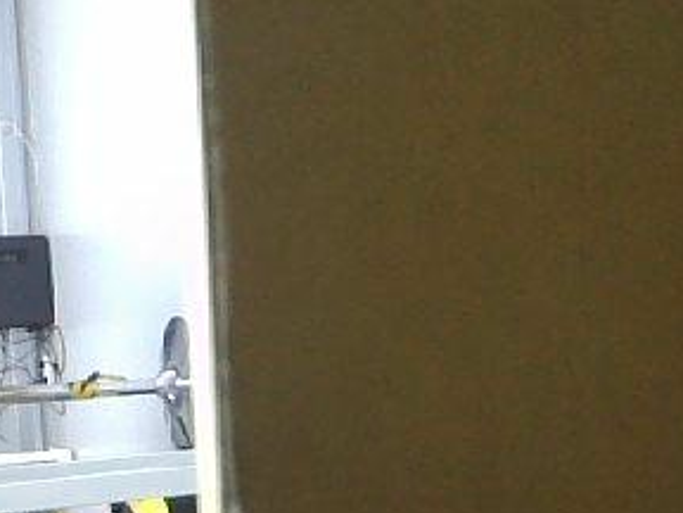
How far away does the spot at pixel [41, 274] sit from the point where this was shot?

468cm

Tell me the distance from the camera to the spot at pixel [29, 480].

177cm

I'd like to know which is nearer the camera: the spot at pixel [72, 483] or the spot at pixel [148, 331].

The spot at pixel [72, 483]

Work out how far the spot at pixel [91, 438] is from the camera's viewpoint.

413cm

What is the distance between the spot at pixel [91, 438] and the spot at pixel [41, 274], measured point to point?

87cm

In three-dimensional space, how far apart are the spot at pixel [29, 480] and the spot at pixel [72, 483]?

7cm

